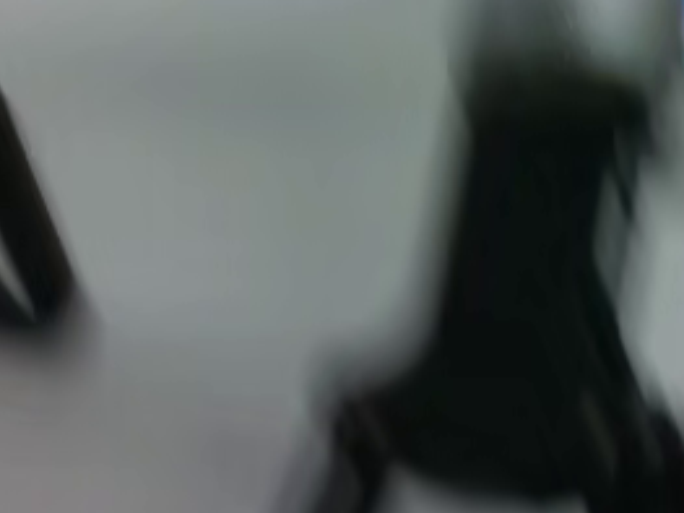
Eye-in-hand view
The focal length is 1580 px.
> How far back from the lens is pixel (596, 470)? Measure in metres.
Pixel (596, 470) appears at a camera distance of 0.357 m.
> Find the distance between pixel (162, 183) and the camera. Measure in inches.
The camera sees pixel (162, 183) at a depth of 26.4 in.
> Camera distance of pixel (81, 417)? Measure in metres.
In this image, the depth of pixel (81, 417) is roughly 0.558 m.
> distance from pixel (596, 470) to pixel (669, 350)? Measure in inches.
The distance separating pixel (596, 470) and pixel (669, 350) is roughly 9.7 in.
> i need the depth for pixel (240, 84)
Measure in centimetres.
The distance from the camera to pixel (240, 84) is 73.4 cm.
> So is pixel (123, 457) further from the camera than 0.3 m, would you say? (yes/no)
yes
